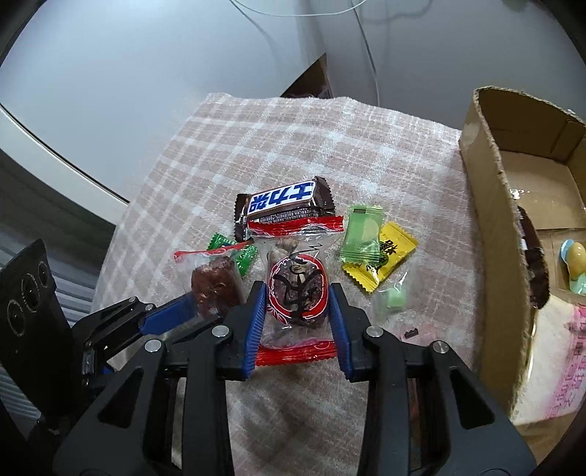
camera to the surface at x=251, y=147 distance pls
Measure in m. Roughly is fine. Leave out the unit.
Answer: 0.22
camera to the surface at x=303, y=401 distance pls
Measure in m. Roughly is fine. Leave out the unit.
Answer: 0.12
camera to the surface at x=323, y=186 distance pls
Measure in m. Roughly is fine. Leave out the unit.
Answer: 0.16
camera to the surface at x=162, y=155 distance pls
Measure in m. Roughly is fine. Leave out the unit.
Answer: 0.28
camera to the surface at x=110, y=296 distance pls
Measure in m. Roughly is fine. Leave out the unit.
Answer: 0.22
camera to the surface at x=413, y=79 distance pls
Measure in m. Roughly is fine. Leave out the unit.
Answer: 0.43
